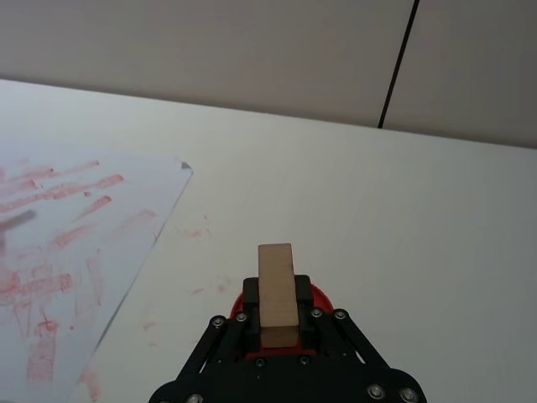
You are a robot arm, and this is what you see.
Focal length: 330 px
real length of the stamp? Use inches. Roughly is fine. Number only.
2
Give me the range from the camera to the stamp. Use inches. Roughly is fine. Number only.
6
